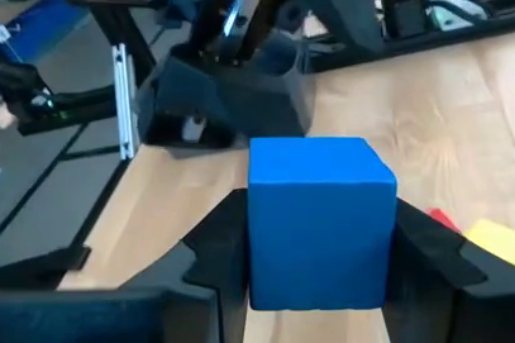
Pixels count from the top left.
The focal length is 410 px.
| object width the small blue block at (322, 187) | 2.9 cm |
